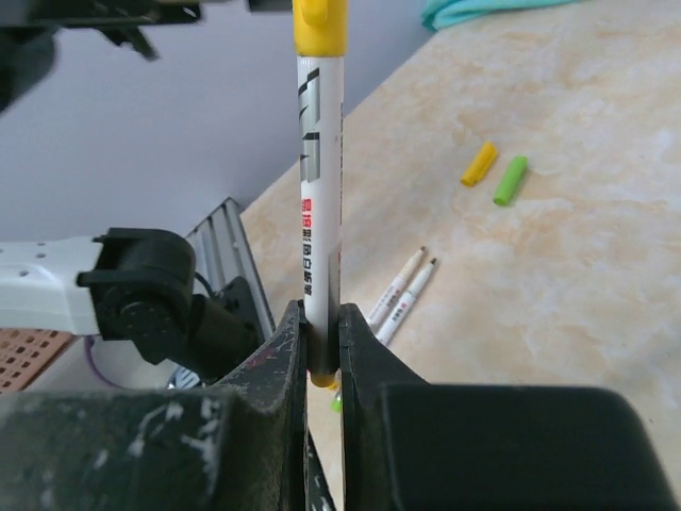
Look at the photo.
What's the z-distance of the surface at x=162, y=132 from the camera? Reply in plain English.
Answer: The surface at x=162, y=132 is at a depth of 57 centimeters.
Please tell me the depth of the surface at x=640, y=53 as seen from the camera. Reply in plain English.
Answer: Relative to the camera, the surface at x=640, y=53 sits at a depth of 32 centimeters.
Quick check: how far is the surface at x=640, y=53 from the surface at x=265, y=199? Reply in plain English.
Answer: The surface at x=640, y=53 and the surface at x=265, y=199 are 43 centimeters apart.
